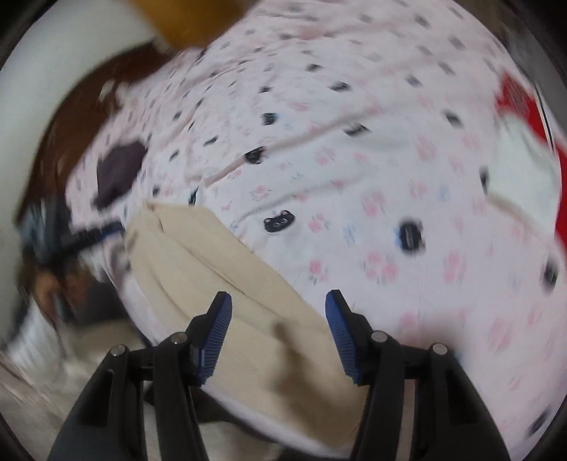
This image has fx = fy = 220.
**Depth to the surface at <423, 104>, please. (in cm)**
Maybe 21.4 cm.

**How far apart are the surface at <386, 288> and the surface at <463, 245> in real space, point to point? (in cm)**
I'd say 8.6 cm.

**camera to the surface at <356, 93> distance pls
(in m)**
0.275 m or so.

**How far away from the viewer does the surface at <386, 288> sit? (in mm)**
I'd say 160 mm.

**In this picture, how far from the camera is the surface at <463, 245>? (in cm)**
Somewhere near 14.2 cm.

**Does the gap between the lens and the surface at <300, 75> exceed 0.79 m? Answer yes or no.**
no

